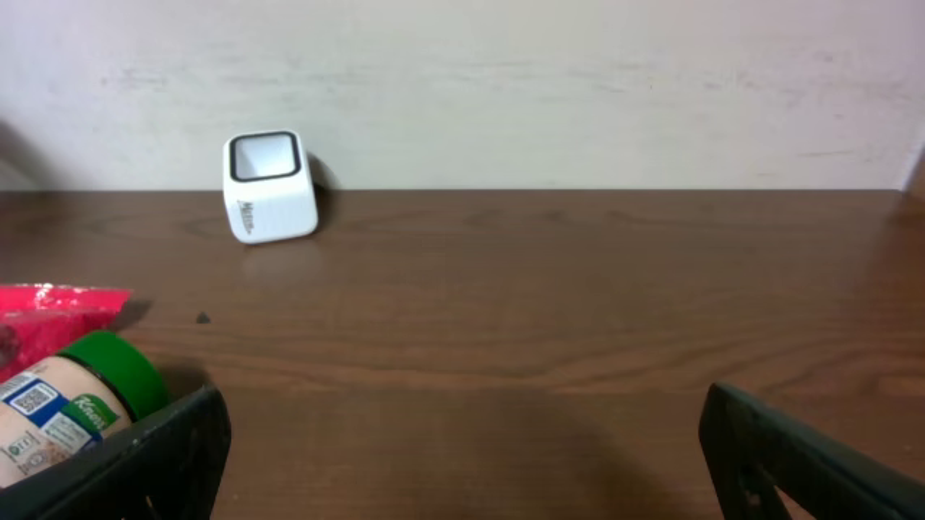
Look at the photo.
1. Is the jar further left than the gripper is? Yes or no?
yes
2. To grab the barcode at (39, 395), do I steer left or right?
left
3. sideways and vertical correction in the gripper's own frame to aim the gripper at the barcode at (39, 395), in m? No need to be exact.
0.21m left, 0.08m down
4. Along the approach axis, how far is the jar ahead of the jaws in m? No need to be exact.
about 0.12m
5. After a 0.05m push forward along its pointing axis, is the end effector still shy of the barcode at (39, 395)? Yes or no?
yes
